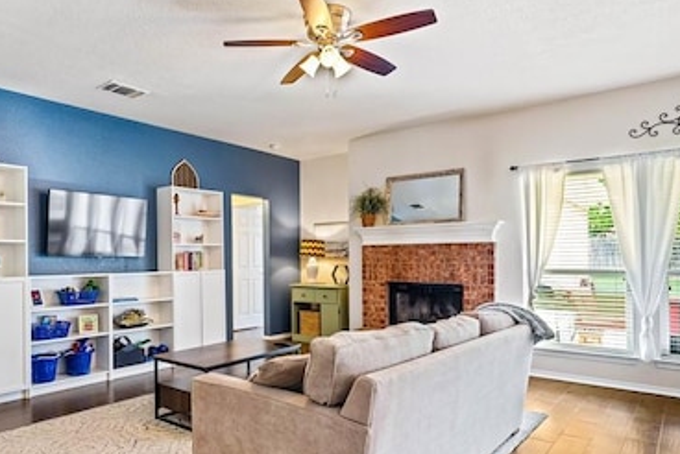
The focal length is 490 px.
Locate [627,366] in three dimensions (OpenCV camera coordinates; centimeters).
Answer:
(256, 131, 510)

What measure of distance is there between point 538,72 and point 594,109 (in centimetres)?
103

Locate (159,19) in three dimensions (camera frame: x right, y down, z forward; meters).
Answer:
(-1.19, -1.35, 3.08)

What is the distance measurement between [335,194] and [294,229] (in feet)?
2.79

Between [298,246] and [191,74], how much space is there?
13.7 feet

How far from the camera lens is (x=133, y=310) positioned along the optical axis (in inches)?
200

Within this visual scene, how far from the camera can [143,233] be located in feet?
17.1

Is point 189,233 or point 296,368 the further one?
point 189,233

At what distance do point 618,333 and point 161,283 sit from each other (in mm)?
4685

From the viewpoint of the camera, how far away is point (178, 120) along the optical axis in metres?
5.43

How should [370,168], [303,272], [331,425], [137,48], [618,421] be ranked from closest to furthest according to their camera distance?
[331,425]
[137,48]
[618,421]
[370,168]
[303,272]

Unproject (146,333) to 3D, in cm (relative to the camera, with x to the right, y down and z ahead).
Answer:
(-224, 123, 529)

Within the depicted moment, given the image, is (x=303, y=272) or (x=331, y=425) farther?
(x=303, y=272)

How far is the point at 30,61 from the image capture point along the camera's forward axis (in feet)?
11.5

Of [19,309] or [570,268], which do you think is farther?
[570,268]

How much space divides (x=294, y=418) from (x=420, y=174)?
4485 millimetres

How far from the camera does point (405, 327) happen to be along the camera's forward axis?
2541 mm

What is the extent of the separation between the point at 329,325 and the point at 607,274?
11.0 ft

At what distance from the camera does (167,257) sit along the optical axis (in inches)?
215

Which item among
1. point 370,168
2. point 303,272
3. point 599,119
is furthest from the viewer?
point 303,272

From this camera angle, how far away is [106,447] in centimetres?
291

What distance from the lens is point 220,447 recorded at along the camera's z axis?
7.28 feet

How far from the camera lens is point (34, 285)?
4.24 m
